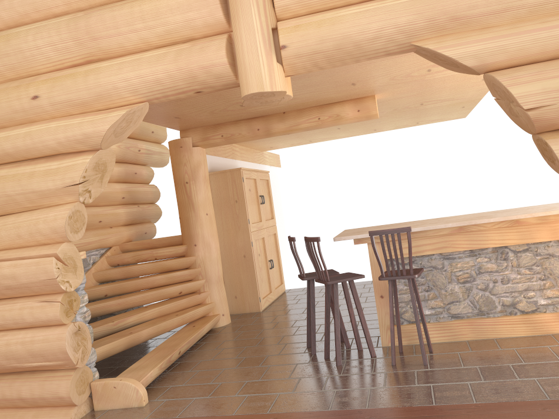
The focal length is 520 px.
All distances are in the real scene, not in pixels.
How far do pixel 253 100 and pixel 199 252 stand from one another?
3964mm

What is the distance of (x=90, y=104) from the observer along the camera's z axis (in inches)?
183

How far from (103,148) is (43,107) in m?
0.65

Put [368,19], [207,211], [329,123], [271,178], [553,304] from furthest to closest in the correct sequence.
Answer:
[271,178]
[207,211]
[329,123]
[553,304]
[368,19]

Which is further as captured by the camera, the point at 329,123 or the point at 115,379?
the point at 329,123

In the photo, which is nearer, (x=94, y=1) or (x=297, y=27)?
(x=297, y=27)

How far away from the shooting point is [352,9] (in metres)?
4.05

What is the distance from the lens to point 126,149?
8.46 m

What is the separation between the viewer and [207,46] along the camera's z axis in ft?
14.1

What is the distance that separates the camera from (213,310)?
310 inches

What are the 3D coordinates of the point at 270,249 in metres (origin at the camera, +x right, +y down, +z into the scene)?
(-0.17, 0.75, 9.84)

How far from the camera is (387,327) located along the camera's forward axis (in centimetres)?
569

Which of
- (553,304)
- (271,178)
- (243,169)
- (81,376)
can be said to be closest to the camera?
(81,376)

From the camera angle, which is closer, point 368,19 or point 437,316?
point 368,19

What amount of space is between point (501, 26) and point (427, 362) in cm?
305

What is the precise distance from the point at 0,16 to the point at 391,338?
4766 mm

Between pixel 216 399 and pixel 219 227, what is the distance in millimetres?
4200

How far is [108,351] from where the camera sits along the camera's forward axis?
18.5 feet

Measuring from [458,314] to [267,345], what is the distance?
2307 millimetres

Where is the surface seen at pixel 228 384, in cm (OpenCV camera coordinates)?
(-51, 174, 519)

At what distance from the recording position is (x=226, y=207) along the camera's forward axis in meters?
8.70

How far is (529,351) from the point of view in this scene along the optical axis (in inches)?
192

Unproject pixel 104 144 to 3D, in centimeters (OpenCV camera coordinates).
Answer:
(-157, -59, 469)
